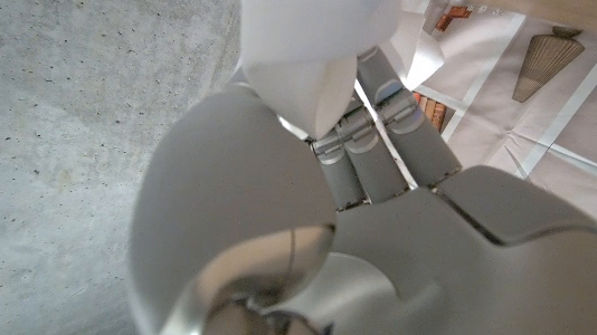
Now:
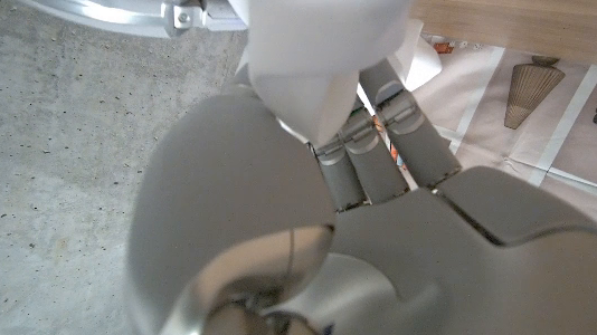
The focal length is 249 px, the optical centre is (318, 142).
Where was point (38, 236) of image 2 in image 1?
[42, 163]
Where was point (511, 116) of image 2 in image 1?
[521, 89]
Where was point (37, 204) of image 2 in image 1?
[40, 132]
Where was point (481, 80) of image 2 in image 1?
[495, 49]
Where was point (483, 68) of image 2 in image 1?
[500, 36]
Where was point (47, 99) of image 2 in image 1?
[48, 25]
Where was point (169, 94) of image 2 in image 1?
[173, 36]
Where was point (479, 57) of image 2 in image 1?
[497, 24]
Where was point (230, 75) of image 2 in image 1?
[236, 27]
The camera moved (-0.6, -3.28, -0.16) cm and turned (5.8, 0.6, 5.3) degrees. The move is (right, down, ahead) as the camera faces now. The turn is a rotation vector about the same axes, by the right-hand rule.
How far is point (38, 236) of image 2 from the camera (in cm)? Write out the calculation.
Match in image 1: (42, 163)
Lens distortion: small, but non-square pixels can throw off triangulation
Depth by eye ≈ 58.3 cm
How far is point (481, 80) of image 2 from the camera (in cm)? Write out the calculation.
Match in image 1: (495, 49)
Lens distortion: small, but non-square pixels can throw off triangulation
Depth by eye ≈ 52.5 cm
